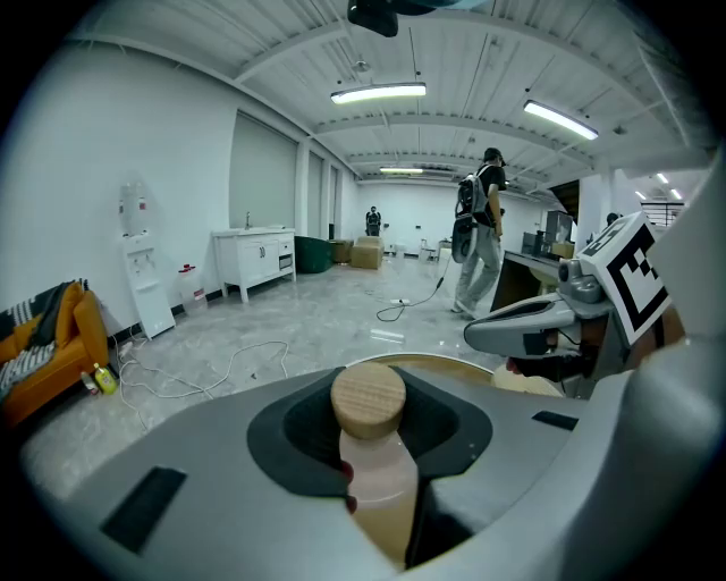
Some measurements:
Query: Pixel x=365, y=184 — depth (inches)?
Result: It's roughly 216.7 in from the lens.
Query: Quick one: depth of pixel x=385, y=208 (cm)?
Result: 555.0 cm from the camera.
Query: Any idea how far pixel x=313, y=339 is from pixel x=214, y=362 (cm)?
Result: About 73.2 cm.
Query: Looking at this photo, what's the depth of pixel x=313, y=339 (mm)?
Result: I'd estimate 1256 mm.
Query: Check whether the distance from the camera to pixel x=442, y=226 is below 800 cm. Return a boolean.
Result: true
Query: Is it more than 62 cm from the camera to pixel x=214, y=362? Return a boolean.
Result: true
